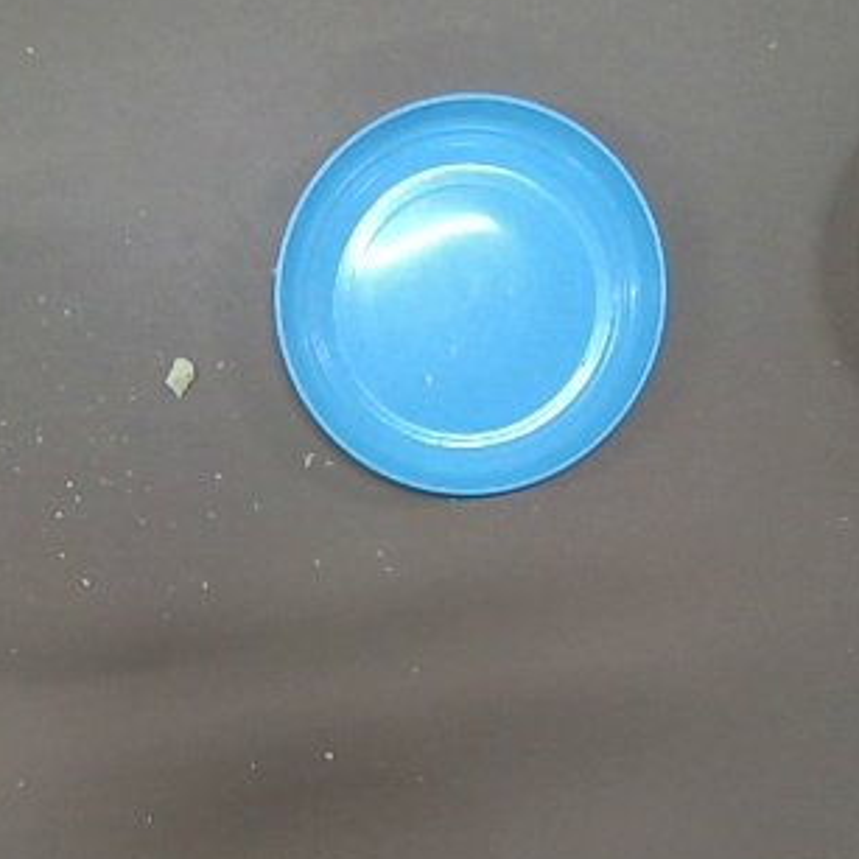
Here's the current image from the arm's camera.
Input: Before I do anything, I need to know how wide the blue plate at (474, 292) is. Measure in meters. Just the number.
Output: 0.199
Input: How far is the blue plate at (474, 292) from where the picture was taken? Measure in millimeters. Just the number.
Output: 563
